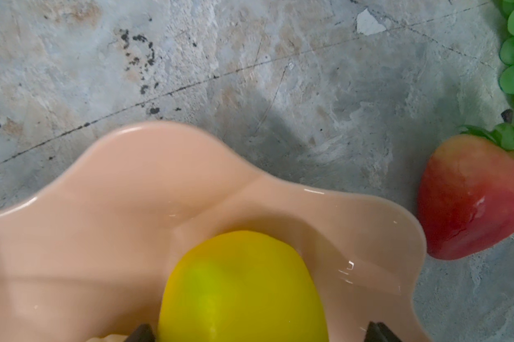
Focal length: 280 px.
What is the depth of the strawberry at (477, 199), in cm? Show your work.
Real size ~ 6.8 cm
Opposite edges: (455, 259), (498, 146)
Apparent size = sqrt((498 - 455)**2 + (259 - 146)**2) = 121 px
Distance = focal length * real size / apparent size = 280 * 6.8 / 121 = 15.7 cm
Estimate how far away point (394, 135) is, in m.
0.182
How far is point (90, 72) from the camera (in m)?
0.138
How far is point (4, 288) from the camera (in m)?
0.100
